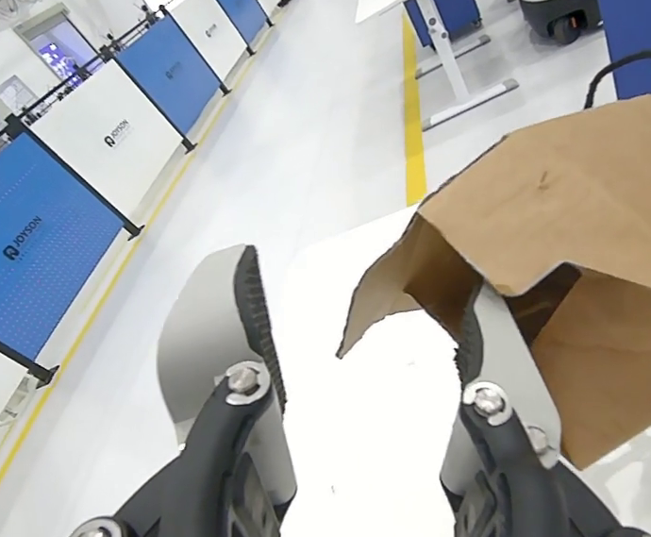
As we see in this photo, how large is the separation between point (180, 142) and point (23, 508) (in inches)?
135.31

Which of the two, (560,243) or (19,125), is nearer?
(560,243)

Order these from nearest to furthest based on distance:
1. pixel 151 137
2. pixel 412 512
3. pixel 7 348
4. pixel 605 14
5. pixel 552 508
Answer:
pixel 552 508, pixel 412 512, pixel 605 14, pixel 7 348, pixel 151 137

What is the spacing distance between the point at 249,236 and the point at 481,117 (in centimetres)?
138.4

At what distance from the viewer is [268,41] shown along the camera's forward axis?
20.318 feet

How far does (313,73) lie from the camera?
4.119m

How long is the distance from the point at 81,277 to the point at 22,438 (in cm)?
114.8

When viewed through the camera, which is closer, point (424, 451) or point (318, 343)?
point (424, 451)

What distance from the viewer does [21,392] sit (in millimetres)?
2773

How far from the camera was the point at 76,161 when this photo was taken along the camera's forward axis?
350.2cm

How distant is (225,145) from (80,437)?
8.845 feet

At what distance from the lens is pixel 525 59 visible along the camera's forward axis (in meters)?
2.243

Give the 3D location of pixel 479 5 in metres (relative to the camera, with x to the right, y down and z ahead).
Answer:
(1.042, -1.785, 3.038)

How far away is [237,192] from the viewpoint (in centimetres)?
317.4

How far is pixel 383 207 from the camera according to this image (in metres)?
2.090

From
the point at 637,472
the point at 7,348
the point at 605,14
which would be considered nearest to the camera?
the point at 637,472

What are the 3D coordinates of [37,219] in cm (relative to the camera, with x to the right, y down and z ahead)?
(-191.8, -32.5, 310.5)

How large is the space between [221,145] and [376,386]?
3.963 meters

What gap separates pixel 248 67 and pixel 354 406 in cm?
597.0

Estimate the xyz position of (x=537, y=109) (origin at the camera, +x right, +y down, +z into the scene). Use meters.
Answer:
(0.906, -0.685, 1.895)

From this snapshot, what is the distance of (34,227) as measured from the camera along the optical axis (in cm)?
306.5

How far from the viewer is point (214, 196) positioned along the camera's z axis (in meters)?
3.388

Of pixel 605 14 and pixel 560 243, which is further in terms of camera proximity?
pixel 605 14
